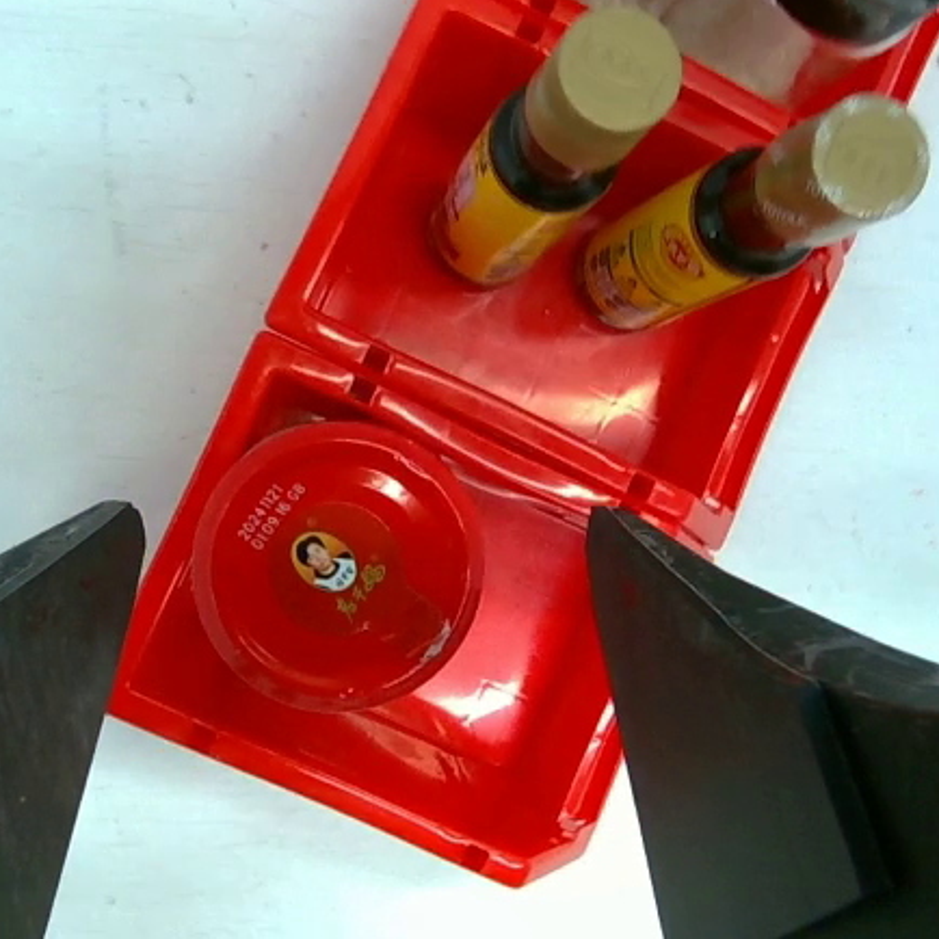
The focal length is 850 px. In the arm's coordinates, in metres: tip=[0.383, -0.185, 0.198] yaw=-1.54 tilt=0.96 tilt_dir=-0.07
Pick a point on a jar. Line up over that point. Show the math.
Jar: at (336, 563)
Going straight down, the gripper lands at: (341, 514)
Gap right in the image ≈ 0.000 m
Gap up in the image ≈ -0.011 m
Image right, in the arm's axes = (cos(yaw), sin(yaw)) = (cos(-1.54), sin(-1.54)) = (0.031, -1.000)
Image up, in the arm's axes = (-sin(yaw), cos(yaw)) = (1.000, 0.031)
Move = gap right · image right + gap up · image up = 0.000 · (0.031, -1.000) + (-0.011) · (1.000, 0.031) = (-0.011, 0.000) m
Target = tip + move = (0.383, -0.185) + (-0.011, 0.000) = (0.372, -0.185) m
Length of the move = √((-0.011)² + 0.000²) = 0.011 m
Lined up before moving (within 0.02 m)? 0.011 < 0.02, so yes
